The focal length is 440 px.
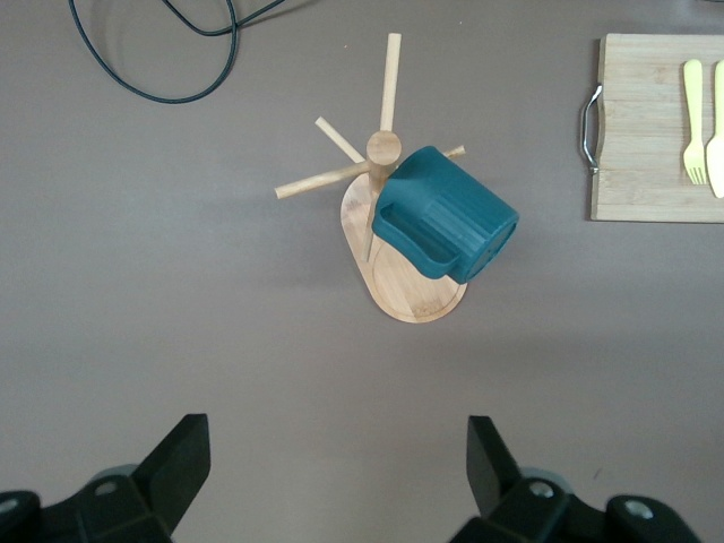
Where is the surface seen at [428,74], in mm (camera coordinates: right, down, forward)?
(83, -270, 582)

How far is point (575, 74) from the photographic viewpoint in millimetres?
579

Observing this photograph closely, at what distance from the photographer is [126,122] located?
58.8 centimetres

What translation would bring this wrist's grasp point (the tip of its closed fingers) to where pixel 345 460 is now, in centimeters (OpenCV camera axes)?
(-1.8, 19.9, 45.4)

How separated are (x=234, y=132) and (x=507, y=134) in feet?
1.202

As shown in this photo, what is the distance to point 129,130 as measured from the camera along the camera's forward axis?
589mm

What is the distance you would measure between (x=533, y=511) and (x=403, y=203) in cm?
27.7

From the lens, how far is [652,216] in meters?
0.577

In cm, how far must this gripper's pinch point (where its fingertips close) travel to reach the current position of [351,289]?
44.0

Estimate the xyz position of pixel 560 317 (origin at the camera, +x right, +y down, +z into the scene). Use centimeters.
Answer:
(26.9, 5.6, 60.2)

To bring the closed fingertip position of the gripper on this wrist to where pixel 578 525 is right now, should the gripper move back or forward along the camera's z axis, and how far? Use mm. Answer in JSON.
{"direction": "back", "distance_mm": 66}

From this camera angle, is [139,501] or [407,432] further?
[407,432]

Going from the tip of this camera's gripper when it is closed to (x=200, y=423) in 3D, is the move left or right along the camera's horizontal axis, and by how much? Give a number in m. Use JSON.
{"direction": "left", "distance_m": 0.045}

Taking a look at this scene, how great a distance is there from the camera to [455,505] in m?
0.622

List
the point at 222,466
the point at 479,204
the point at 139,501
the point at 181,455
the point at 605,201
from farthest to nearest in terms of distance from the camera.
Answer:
1. the point at 222,466
2. the point at 605,201
3. the point at 479,204
4. the point at 181,455
5. the point at 139,501

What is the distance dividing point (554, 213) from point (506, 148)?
0.109m

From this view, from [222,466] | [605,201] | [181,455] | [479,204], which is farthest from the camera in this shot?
[222,466]

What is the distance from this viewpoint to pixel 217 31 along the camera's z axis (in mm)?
579

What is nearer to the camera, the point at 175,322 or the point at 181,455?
the point at 181,455

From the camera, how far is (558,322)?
603 mm

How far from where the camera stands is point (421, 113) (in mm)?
585

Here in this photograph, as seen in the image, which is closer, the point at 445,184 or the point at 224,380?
the point at 445,184

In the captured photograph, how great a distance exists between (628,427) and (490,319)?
0.822 ft

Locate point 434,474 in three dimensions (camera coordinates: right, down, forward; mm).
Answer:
(98, 281, 619)

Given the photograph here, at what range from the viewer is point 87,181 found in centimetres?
59.3

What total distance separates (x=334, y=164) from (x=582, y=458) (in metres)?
0.538

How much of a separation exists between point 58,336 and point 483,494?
667mm
